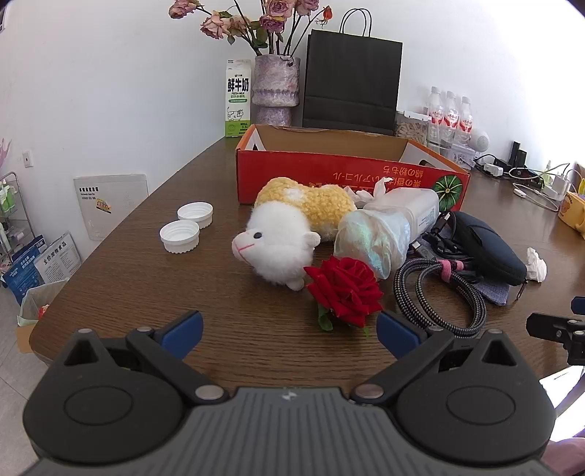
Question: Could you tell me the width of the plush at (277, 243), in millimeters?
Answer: 61 millimeters

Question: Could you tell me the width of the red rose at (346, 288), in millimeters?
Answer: 49 millimeters

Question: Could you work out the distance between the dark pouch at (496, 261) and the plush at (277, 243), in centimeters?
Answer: 20.3 centimeters

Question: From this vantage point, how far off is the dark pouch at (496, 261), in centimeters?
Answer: 20.2 centimeters

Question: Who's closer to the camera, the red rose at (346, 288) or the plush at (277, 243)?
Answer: the red rose

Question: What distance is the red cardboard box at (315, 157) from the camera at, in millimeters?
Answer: 309 millimeters

